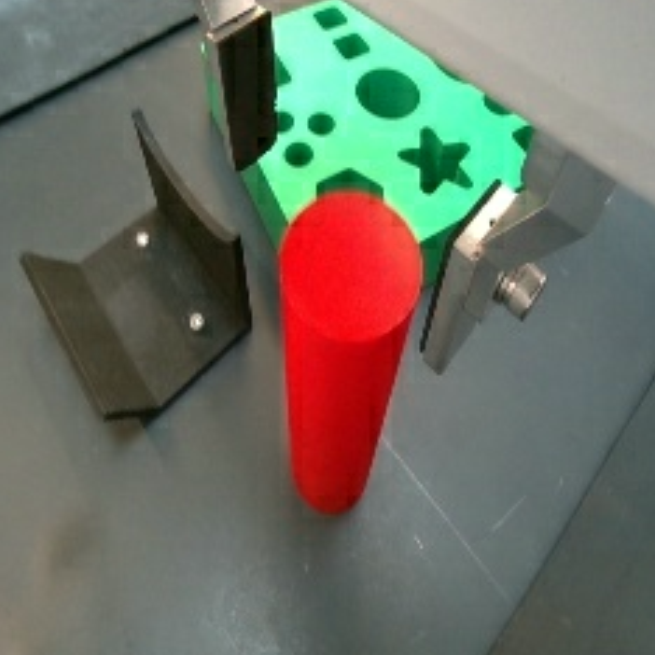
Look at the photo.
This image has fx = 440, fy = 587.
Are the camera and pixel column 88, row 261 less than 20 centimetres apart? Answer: Nope
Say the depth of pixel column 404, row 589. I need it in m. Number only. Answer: 0.248
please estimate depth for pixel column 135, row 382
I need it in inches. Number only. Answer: 11.0
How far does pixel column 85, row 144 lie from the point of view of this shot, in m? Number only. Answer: 0.386
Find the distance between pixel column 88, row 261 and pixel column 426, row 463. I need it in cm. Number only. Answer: 26.8
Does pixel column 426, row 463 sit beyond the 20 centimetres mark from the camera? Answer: Yep
